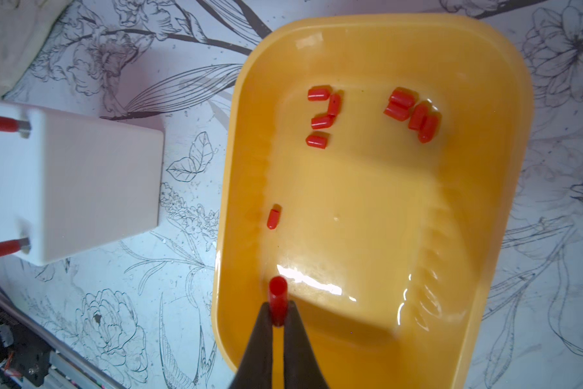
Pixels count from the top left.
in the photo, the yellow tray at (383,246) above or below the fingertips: Above
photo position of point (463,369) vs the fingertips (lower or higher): Lower
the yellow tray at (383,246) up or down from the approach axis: Down
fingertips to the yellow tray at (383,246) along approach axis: 0.09 m
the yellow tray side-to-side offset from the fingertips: Right 0.09 m
